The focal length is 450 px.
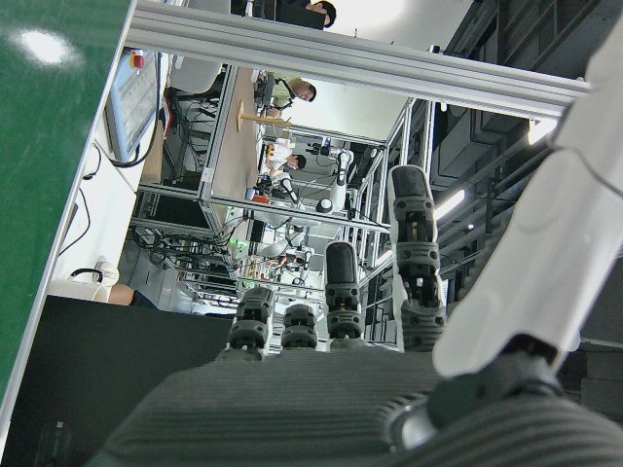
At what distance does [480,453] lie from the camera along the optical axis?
6.3cm

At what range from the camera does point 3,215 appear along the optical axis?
0.855 ft

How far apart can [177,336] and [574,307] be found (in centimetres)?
65.5

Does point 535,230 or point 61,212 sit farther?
point 61,212

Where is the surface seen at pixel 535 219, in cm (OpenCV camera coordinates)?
(3.7, -0.3, 7.5)

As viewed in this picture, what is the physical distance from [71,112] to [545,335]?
0.34 metres

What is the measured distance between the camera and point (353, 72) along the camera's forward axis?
0.63 meters

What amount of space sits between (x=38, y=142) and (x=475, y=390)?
0.996 feet

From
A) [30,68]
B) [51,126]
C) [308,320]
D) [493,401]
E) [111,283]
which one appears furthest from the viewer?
[111,283]

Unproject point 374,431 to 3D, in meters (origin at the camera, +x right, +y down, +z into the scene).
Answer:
(0.010, 0.033, 0.077)

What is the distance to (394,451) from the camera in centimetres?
7.5

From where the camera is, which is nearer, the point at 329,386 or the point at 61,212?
the point at 329,386

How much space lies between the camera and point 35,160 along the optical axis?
0.932 ft

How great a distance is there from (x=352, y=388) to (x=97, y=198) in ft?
3.50

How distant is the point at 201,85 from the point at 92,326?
0.98 meters

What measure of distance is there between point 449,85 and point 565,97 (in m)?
0.17

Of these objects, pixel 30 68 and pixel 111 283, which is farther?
pixel 111 283

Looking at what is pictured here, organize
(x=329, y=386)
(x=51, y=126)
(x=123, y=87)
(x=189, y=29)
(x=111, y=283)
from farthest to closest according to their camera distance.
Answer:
1. (x=111, y=283)
2. (x=123, y=87)
3. (x=189, y=29)
4. (x=51, y=126)
5. (x=329, y=386)

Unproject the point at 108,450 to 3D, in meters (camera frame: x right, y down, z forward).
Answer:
(-0.035, 0.037, 0.077)

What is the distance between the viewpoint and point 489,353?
74 millimetres

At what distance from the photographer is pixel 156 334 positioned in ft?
2.18

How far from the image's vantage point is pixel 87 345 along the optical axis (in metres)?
0.66

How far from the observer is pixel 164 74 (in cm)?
125.9
